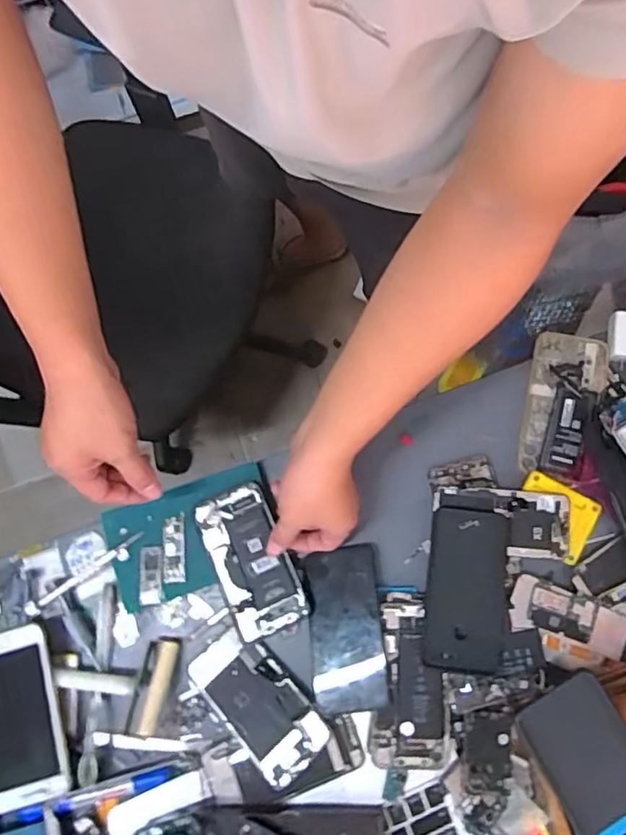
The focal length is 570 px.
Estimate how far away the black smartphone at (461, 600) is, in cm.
58.3
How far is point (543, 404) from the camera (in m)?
0.62
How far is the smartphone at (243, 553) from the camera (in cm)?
57.4
